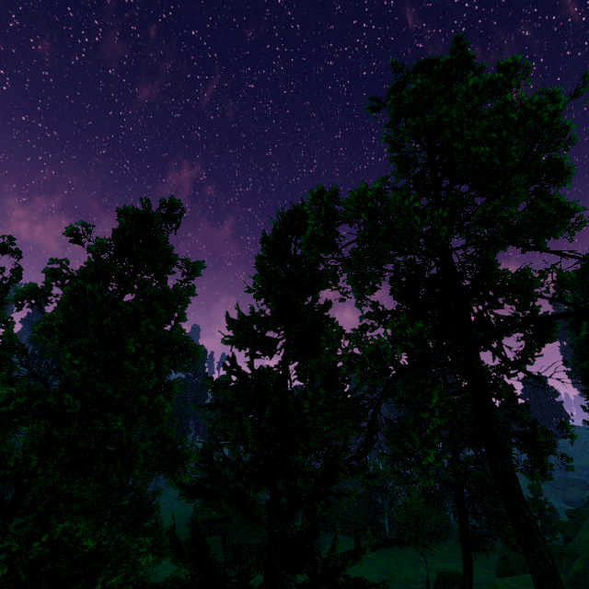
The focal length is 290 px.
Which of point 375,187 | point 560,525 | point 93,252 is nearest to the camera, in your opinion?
point 93,252

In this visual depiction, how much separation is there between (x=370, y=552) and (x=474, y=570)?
54.7ft

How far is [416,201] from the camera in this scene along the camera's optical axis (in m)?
12.5

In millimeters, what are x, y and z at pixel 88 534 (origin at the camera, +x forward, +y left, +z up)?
(8242, 5757, -6710)

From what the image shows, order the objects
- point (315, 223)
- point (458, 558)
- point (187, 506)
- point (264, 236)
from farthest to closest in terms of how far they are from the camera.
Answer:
point (187, 506) → point (458, 558) → point (264, 236) → point (315, 223)

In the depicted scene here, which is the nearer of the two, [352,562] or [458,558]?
[352,562]

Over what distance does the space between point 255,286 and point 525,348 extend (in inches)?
634

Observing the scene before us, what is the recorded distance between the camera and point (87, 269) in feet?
32.8

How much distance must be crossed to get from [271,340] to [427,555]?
222 feet

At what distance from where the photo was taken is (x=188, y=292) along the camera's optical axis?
1191 centimetres

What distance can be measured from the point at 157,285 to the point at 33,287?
4.17 meters

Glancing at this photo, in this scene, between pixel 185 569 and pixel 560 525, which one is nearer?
pixel 560 525

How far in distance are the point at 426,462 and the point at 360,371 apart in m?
3.85

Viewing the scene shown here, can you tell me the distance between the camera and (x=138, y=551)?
21.6ft

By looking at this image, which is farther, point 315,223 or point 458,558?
point 458,558

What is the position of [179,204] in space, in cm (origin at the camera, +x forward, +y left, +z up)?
(1148, 447, 350)

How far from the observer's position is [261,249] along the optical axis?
20969 millimetres

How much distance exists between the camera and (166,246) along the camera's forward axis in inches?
458

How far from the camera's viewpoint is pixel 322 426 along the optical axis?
456 inches

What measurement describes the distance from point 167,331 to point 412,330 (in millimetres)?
9807

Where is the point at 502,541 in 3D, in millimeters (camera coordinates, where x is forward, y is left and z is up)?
(18906, -13382, -15864)

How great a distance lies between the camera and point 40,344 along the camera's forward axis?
7406 cm

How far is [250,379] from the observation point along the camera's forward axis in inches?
559
